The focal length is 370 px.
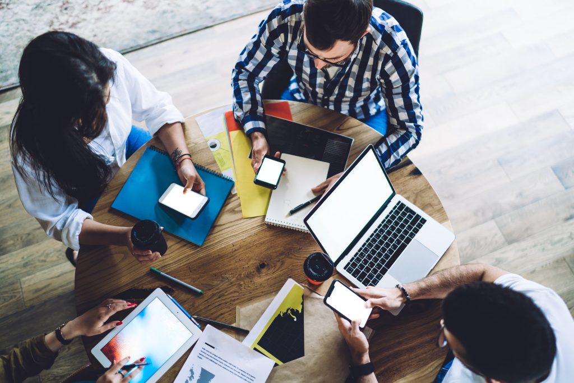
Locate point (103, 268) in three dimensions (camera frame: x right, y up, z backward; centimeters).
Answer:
(-64, -27, -130)

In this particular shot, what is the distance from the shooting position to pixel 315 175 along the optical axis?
1.41 m

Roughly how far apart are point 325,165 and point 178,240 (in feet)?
1.99

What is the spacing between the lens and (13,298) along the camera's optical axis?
2059 mm

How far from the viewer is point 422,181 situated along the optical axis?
1402 mm

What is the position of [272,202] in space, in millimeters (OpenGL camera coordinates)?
(-55, -41, -1366)

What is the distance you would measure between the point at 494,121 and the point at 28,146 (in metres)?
2.57

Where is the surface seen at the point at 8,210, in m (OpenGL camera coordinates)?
(-1.68, -0.11, -2.25)

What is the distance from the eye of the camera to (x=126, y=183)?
140 centimetres

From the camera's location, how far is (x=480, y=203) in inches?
89.8

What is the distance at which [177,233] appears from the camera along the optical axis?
133 centimetres

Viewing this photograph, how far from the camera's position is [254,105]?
4.90 feet

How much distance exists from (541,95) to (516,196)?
798 mm

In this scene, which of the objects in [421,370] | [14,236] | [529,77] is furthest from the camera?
[529,77]

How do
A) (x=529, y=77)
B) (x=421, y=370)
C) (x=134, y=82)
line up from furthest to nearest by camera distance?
(x=529, y=77) > (x=134, y=82) > (x=421, y=370)

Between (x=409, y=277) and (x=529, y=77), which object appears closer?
(x=409, y=277)

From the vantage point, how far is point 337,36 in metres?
1.23

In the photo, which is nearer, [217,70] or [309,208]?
[309,208]

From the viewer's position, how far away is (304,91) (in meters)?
1.74

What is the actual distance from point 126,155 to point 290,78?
0.86 metres

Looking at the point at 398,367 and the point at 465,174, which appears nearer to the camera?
the point at 398,367

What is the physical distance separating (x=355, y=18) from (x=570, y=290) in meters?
1.96

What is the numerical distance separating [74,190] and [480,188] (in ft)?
7.22
